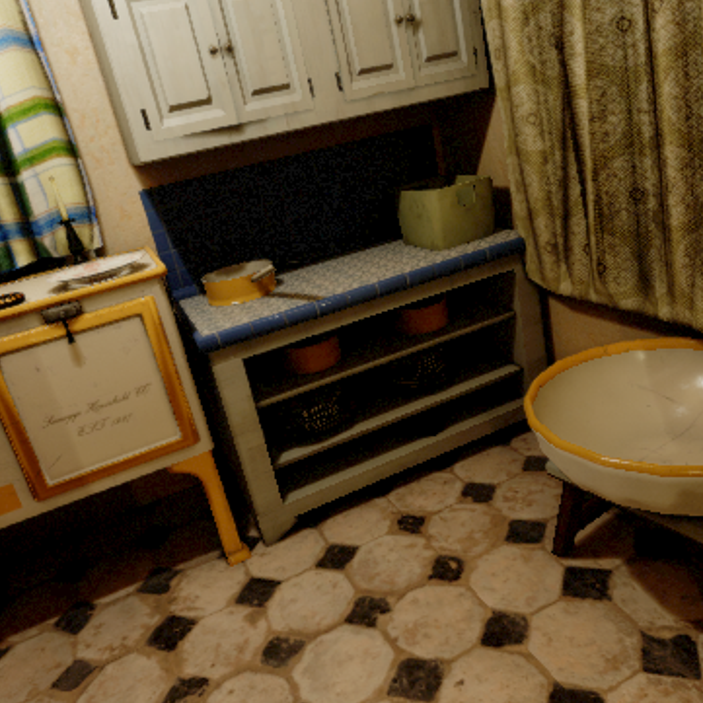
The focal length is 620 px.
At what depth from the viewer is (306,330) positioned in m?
2.09

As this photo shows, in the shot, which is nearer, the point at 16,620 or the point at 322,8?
the point at 322,8

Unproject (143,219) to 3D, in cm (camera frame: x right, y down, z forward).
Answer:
(-80, -52, 239)

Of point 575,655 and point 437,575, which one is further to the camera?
point 437,575

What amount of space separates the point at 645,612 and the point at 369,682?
0.74m

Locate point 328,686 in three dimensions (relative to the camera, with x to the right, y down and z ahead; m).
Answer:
(-0.06, 0.86, 1.66)

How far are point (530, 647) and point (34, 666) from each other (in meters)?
1.47

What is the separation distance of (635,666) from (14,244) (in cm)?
228

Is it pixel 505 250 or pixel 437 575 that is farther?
pixel 505 250

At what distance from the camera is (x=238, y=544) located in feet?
7.22

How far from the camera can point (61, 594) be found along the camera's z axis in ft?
7.36

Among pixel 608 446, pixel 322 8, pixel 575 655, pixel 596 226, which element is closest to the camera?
pixel 575 655

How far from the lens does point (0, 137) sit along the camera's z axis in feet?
6.83

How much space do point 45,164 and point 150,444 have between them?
40.9 inches

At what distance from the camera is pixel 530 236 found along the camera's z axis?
7.38 ft

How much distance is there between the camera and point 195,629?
76.5 inches

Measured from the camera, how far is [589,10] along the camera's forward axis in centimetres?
162

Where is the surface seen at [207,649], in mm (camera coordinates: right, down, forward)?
(-421, 865, 1860)

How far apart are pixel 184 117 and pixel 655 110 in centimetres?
135

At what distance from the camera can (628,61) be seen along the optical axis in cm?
165

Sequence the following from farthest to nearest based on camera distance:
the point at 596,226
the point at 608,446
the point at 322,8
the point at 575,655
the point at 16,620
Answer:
the point at 16,620, the point at 322,8, the point at 596,226, the point at 608,446, the point at 575,655

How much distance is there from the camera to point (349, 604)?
75.0 inches

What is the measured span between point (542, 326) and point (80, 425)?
5.59 feet
